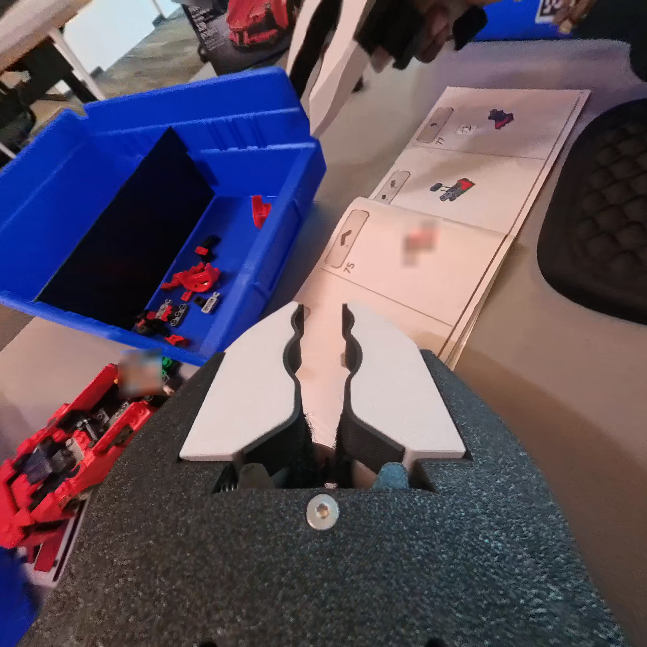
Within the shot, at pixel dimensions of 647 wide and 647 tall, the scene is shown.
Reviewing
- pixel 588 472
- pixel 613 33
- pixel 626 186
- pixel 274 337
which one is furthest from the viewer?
pixel 613 33

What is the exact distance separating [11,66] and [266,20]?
4.236 ft

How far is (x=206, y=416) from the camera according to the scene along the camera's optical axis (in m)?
0.073

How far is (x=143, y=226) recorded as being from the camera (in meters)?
0.256

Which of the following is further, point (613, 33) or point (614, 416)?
point (613, 33)

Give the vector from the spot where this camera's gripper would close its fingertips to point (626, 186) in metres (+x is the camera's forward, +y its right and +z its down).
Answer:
(0.032, 0.197, -0.080)

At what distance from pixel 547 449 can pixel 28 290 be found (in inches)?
18.50

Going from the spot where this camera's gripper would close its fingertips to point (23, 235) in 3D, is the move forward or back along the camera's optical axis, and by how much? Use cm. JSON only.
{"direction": "forward", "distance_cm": 13.7}

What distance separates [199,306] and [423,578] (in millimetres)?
254

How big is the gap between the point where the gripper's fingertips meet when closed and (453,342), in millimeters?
96

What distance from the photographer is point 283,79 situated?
19.7 centimetres

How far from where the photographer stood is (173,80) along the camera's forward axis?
252.4 centimetres

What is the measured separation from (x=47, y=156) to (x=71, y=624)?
0.419 metres

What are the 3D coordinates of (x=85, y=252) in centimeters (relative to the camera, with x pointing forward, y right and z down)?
(21.9, -19.2, -5.7)

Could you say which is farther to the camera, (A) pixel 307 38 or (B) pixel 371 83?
(B) pixel 371 83

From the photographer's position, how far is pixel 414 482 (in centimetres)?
6.4

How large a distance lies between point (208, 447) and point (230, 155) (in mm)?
288

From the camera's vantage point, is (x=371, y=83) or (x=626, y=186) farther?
(x=371, y=83)

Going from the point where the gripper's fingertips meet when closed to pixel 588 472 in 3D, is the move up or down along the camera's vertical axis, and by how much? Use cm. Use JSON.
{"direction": "down", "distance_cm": 8.4}

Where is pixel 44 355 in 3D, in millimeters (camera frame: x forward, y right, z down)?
(290, -298, 34)

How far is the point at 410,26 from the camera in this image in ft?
0.539

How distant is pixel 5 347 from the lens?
31.4cm

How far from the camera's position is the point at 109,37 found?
3.180 m

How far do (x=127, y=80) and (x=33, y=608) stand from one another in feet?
14.183

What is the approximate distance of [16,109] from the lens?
106.3 centimetres

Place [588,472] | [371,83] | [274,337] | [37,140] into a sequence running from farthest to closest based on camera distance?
1. [371,83]
2. [37,140]
3. [588,472]
4. [274,337]

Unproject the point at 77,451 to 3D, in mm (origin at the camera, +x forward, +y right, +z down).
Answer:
(209, -189, 98)
